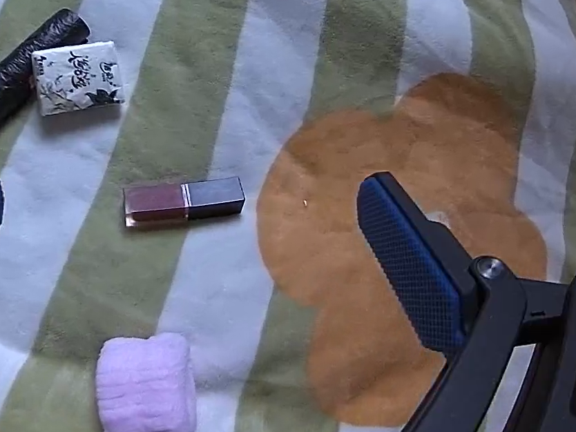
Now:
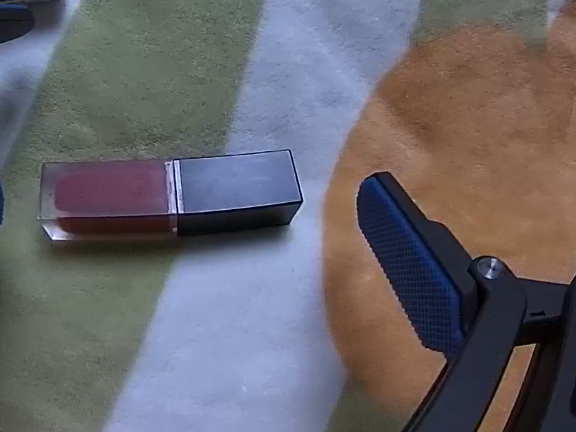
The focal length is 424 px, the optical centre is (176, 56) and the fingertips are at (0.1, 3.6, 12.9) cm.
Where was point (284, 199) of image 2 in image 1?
[236, 198]
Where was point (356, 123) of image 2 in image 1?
[273, 162]
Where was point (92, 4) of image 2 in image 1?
[135, 106]
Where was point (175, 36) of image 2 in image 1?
[180, 123]
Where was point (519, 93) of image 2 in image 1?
[371, 143]
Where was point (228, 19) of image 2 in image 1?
[207, 114]
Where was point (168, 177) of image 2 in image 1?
[183, 191]
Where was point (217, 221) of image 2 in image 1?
[206, 211]
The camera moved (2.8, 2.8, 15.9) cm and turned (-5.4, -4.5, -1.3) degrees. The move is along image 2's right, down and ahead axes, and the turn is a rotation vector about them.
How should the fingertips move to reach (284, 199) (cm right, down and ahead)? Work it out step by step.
In image 1: (236, 198)
Lens distortion: too large to triangulate
Estimated depth ≈ 12.3 cm
Right of the camera ≈ 3.3 cm
Down from the camera ≈ 4.4 cm
Offset = (right, down, depth) − fingertips = (3.3, 4.4, 12.3) − (0.1, 3.6, 12.9) = (3.2, 0.8, -0.6) cm
Between the fingers? maybe
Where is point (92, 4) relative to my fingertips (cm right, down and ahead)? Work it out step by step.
In image 1: (135, 106)
Lens distortion: small
Corrected for the turn = (135, 106) rotated by (5.4, 4.5, 1.3) degrees = (168, 65)
Shift in x = 168 − 92 = 76 px
Pixels from centre = 168 − 176 = -8 px
Depth = (focal length × move right − pixels from centre × move ahead) / shift = (424 × 2.8 − (-8) × 15.9) / 76 = (1187.2 − (-127.2)) / 76 = 1314.4 / 76 = 17.3 cm
Right of the camera = (x − centre x) × depth / focal length = (92 − 176) × 17.3 / 424 = -3.4 cm
Down from the camera = (y − centre y) × depth / focal length = (4 − 56) × 17.3 / 424 = -2.1 cm
Offset = (right, down, depth) − fingertips = (-3.4, -2.1, 17.3) − (0.1, 3.6, 12.9) = (-3.5, -5.7, 4.4) cm
Between the fingers? no
